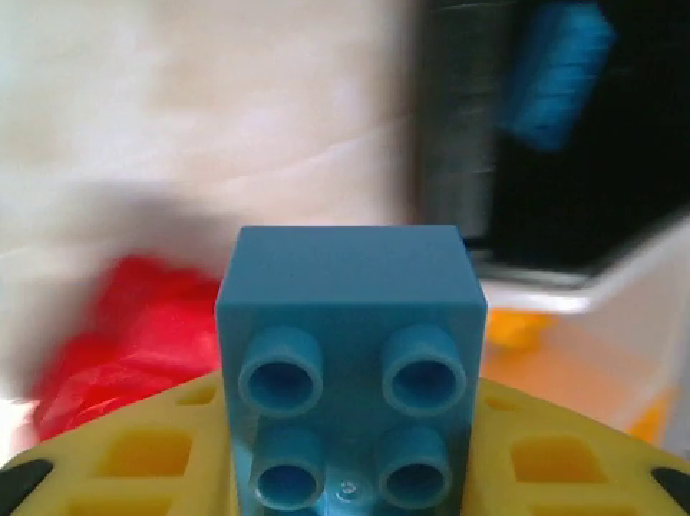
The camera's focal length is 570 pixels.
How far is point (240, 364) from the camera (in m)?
0.068
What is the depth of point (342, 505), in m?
0.077
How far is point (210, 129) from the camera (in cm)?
18.7
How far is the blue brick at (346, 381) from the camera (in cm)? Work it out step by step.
Real size ≈ 3.1 cm
Edges: (225, 381), (476, 381)
Size in pixels = 476 - 225 = 251 px
Distance = focal length · real size / size in pixels = 570 · 3.1 / 251 = 7.0 cm
